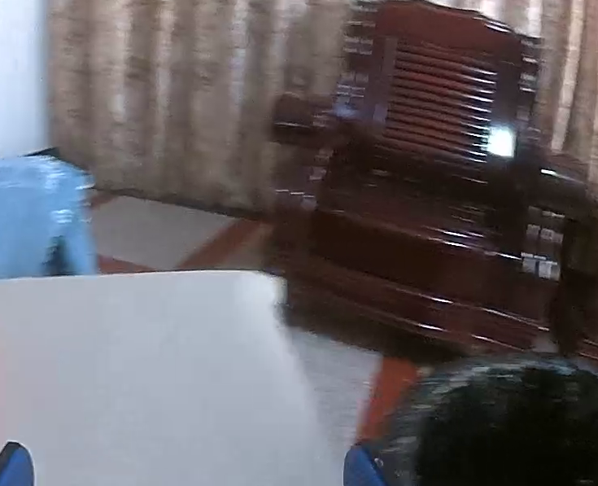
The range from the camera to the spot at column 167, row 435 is 31.3 cm.
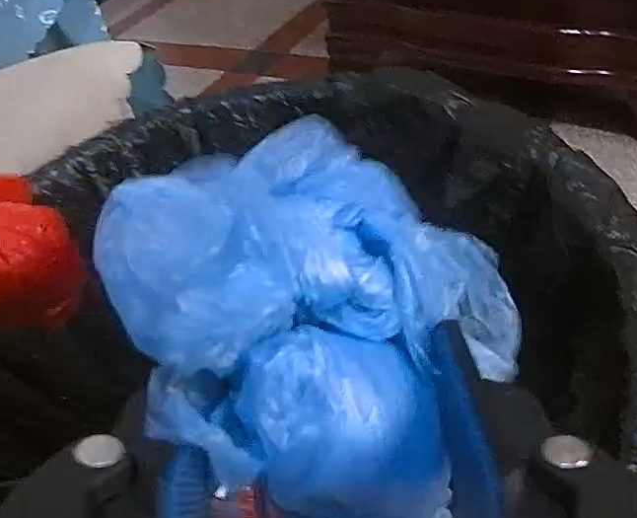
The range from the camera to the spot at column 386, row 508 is 10.4 cm.
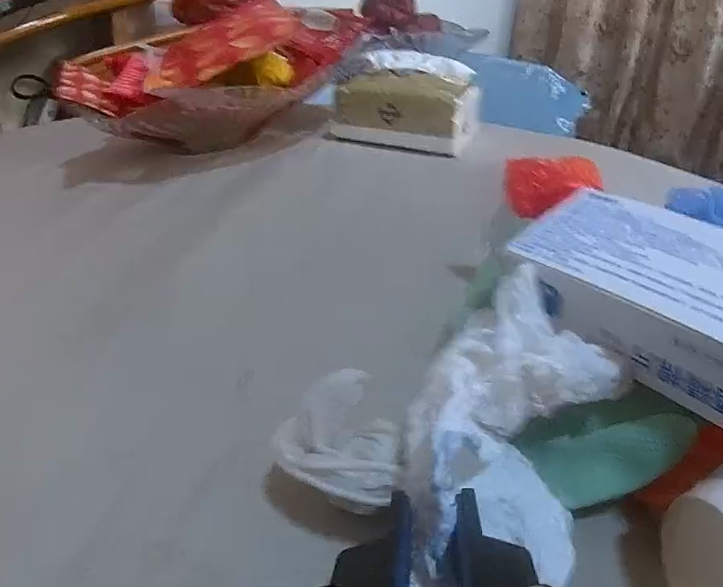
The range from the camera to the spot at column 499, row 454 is 13.0 cm.
